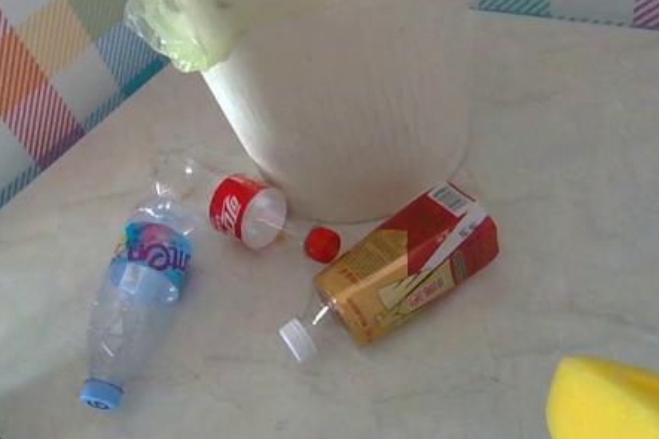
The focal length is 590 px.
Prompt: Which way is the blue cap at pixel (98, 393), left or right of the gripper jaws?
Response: left

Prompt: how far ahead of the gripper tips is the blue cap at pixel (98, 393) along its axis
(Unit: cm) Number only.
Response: 27.5

